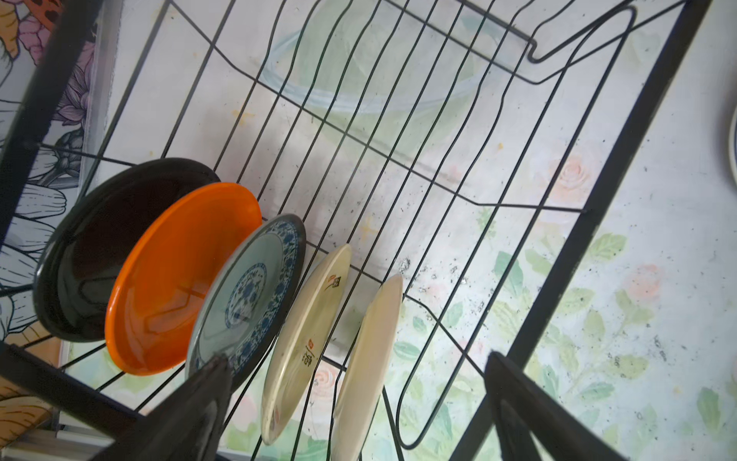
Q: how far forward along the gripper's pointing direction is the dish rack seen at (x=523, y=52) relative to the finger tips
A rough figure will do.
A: 27 centimetres
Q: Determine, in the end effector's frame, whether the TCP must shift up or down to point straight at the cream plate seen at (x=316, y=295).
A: down
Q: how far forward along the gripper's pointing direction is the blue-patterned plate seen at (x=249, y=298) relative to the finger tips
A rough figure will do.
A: 10 centimetres
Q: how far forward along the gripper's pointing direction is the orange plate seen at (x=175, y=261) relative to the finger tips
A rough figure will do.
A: 10 centimetres
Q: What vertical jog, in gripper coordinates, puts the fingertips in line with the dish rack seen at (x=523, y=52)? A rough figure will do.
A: 12 centimetres up
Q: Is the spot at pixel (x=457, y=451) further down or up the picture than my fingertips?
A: down
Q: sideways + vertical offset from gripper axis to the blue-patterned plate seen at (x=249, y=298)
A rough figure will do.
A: 9 centimetres left, 6 centimetres down
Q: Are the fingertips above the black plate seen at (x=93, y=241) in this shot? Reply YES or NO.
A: NO
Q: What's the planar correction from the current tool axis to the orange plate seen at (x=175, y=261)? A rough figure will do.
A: 13 centimetres left, 2 centimetres down
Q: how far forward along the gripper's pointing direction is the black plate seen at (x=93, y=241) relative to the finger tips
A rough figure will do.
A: 9 centimetres
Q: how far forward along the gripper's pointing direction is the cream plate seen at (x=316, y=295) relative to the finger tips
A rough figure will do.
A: 7 centimetres
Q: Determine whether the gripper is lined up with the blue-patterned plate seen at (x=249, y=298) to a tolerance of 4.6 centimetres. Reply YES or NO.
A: NO
